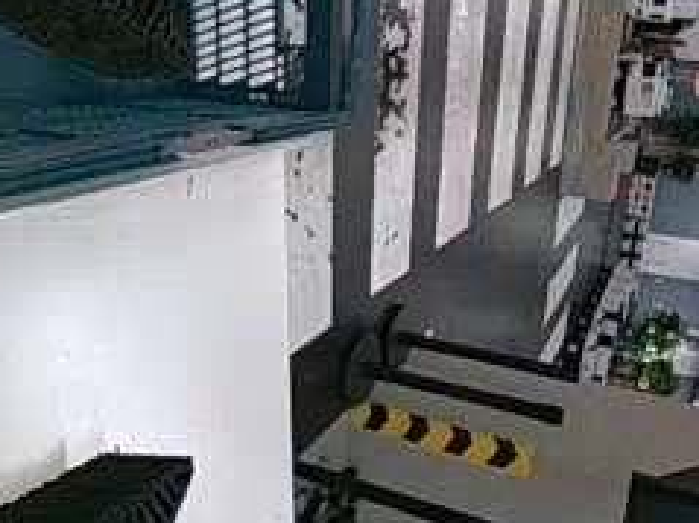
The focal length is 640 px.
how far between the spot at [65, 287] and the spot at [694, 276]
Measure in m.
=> 15.17 m
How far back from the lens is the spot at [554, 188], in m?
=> 6.14 m
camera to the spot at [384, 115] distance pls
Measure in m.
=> 2.56 m
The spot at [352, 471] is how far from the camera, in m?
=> 2.86 m
